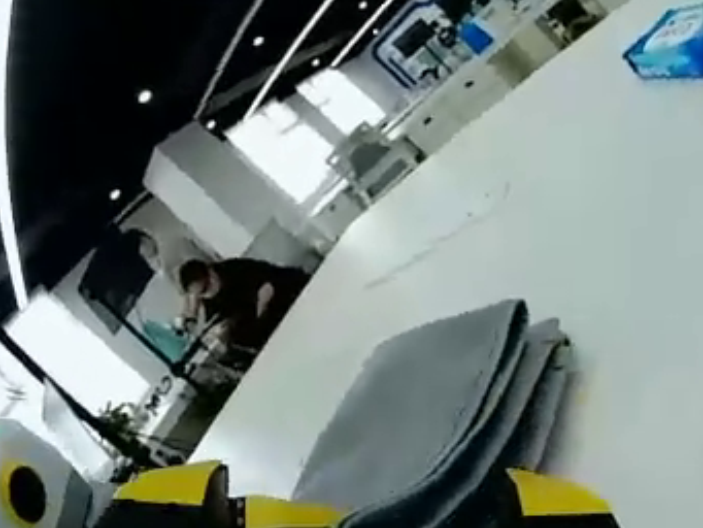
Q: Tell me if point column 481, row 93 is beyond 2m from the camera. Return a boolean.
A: True
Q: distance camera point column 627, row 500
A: 0.13m
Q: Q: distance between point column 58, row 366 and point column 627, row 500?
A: 4.41m
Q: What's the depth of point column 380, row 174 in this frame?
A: 3.04m
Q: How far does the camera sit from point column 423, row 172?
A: 1.13m
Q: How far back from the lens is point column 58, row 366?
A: 3.36m
